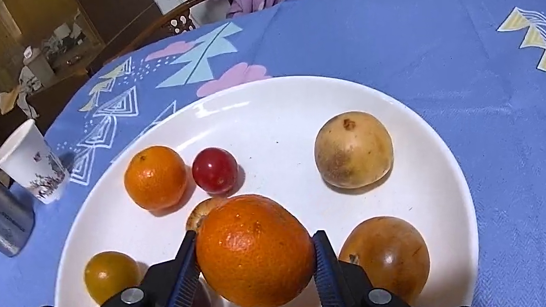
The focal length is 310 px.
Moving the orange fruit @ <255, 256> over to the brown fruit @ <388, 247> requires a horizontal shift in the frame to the right.
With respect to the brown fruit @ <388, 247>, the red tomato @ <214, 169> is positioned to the left in the frame.
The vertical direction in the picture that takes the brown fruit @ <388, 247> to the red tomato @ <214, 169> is up.
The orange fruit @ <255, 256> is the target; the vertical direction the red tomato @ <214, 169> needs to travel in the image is down.
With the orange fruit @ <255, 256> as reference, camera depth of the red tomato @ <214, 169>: farther.
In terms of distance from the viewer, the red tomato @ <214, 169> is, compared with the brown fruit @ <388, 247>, farther.
